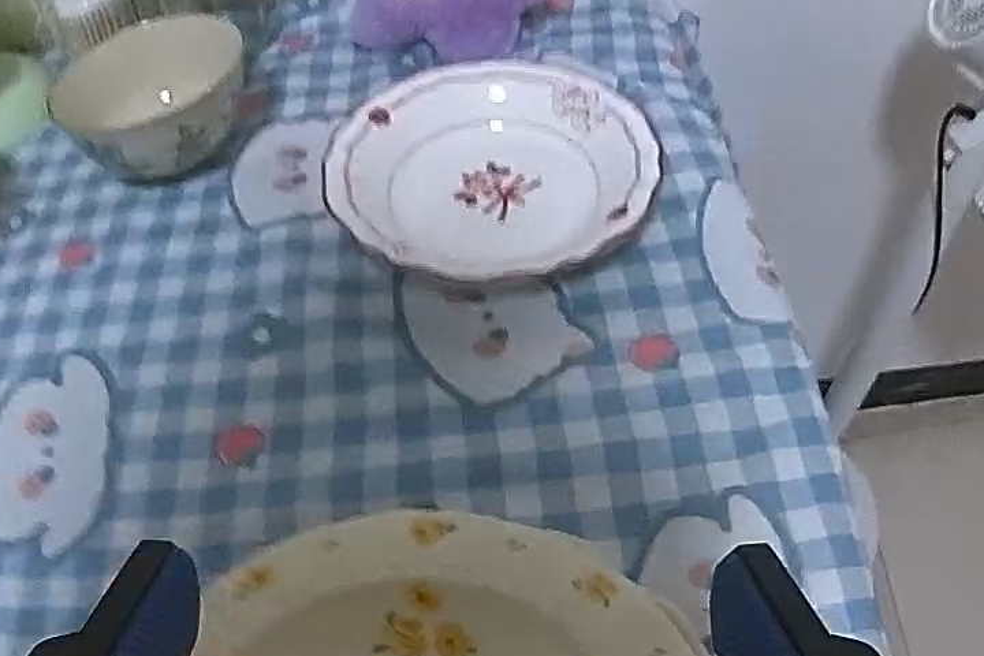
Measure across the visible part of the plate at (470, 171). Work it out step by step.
True size ≈ 17.3 cm
Opposite edges: (326, 190), (660, 155)
Size in pixels = √((660 − 326)² + (190 − 155)²) = 336 px
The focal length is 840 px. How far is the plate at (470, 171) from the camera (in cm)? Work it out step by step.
Distance = focal length × true size ÷ size in pixels = 840 × 17.3 ÷ 336 = 43.2 cm
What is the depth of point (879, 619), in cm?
29.1
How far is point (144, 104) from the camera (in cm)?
49.7
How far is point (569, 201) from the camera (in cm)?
44.0
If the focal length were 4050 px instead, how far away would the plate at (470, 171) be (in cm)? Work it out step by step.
Distance = focal length × true size ÷ size in pixels = 4050 × 17.3 ÷ 336 = 208.5 cm
